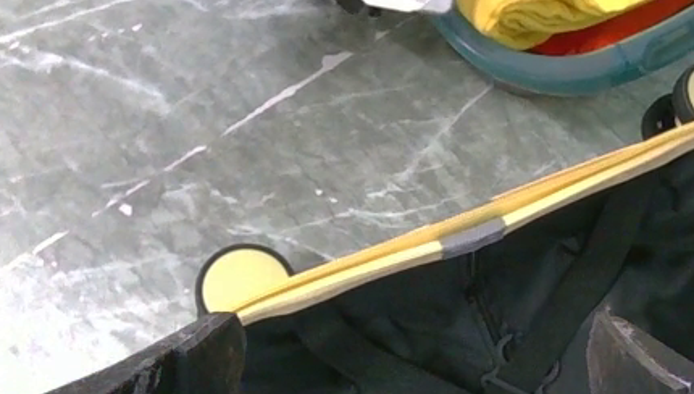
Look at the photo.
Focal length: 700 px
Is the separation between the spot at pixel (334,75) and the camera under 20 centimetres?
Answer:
no
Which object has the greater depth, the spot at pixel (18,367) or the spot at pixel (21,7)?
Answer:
the spot at pixel (21,7)
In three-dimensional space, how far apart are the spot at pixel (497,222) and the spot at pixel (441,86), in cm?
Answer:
17.3 centimetres
